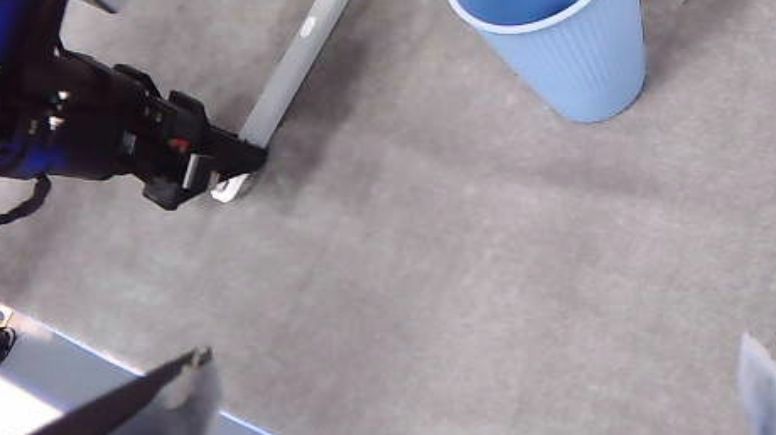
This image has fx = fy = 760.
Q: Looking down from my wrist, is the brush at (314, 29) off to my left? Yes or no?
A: yes
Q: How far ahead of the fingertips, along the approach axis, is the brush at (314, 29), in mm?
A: 388
